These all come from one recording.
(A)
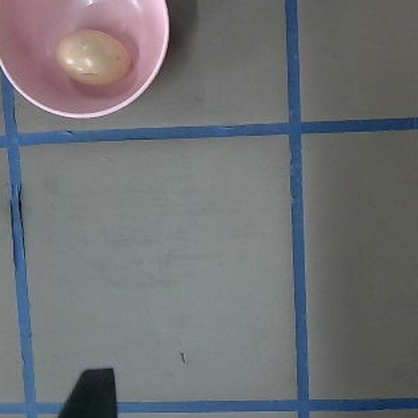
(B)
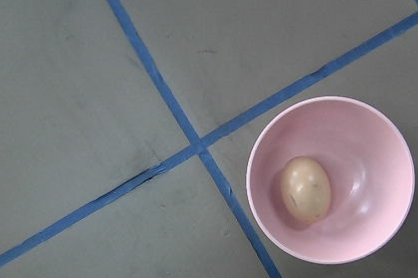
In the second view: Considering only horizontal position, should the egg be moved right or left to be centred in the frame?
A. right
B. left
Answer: B
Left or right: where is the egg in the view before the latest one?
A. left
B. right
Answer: A
